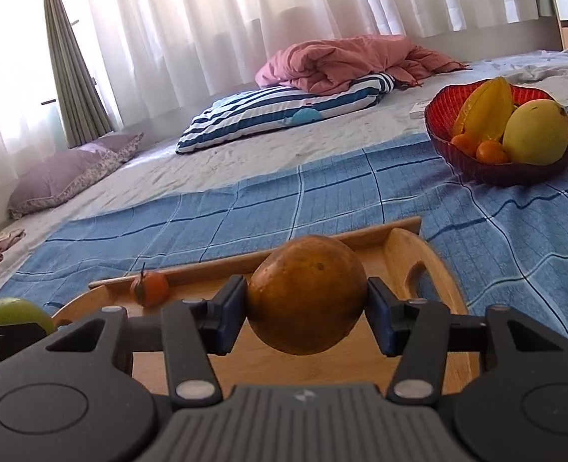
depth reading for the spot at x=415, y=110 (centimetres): 79.1
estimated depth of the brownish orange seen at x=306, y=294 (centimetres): 11.7
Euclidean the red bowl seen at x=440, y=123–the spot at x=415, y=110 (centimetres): 36.5
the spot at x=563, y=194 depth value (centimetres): 31.3
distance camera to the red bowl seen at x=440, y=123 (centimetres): 46.1
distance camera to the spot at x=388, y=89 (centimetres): 104.4
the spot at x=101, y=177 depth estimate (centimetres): 137.4
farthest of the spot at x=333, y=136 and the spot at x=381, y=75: spot at x=381, y=75
